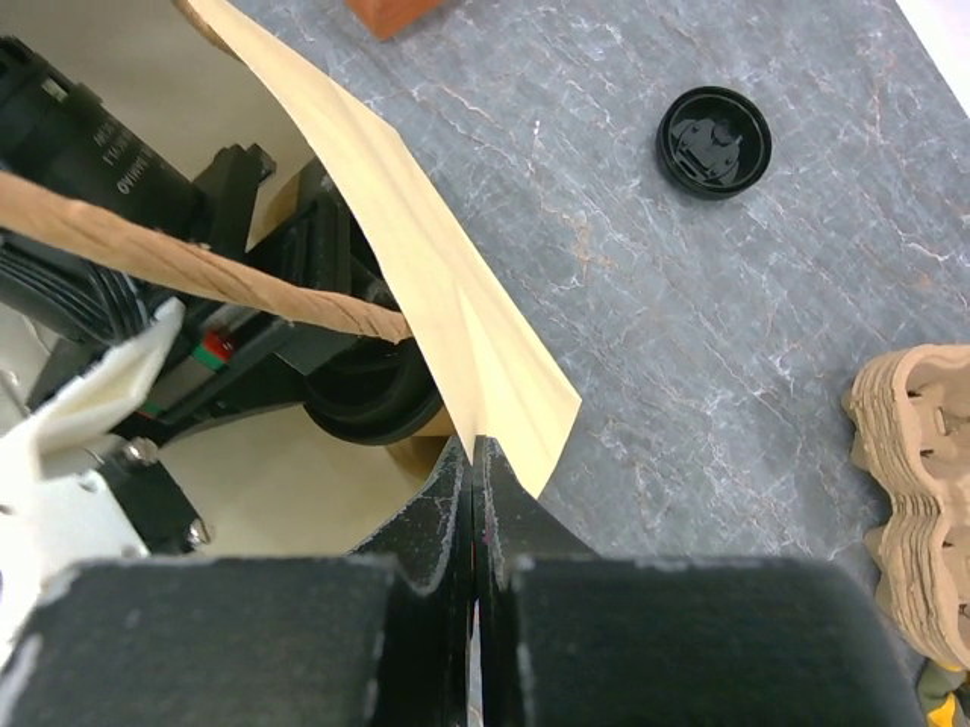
I'm about to grab the black lid located at (713, 135). How wide is it? -> 0.090 meters
